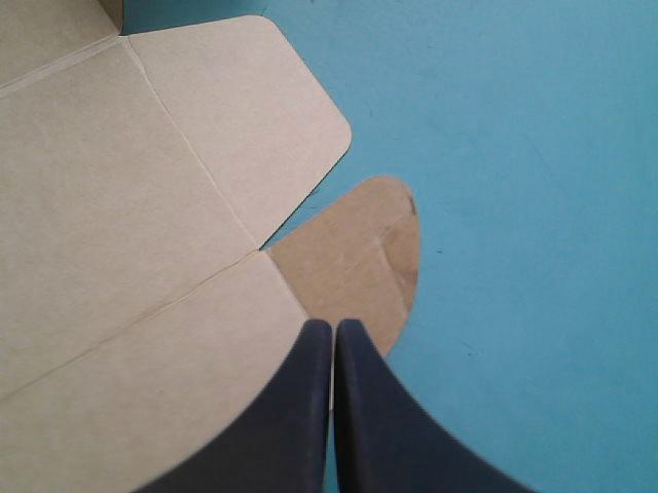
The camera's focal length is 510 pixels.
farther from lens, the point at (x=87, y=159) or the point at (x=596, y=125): the point at (x=596, y=125)
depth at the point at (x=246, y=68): 352mm
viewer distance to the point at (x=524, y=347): 306mm
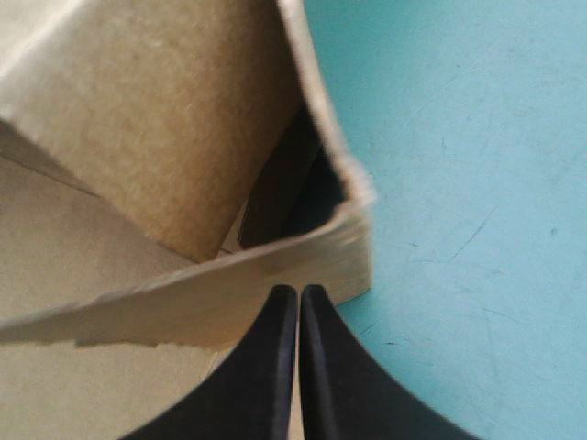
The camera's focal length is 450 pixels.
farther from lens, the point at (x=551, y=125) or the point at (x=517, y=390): the point at (x=551, y=125)
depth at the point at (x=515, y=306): 235mm
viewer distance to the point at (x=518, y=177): 254mm
